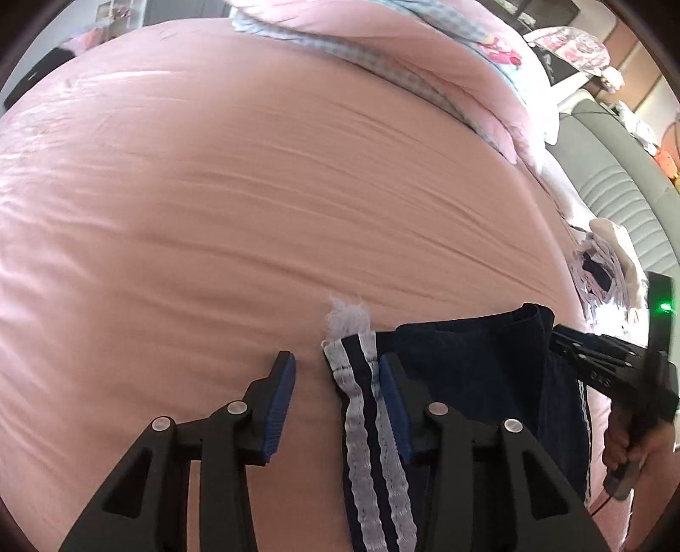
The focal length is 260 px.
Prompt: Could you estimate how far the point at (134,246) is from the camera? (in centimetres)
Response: ~10.4 cm

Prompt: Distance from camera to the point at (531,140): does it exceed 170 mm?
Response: yes

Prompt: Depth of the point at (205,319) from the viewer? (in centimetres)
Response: ~10.7 cm

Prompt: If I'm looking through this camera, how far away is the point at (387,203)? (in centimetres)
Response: ~18.1 cm

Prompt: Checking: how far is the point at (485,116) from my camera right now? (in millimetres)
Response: ~367 mm

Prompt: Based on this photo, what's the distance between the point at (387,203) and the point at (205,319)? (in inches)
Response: ~5.6 in

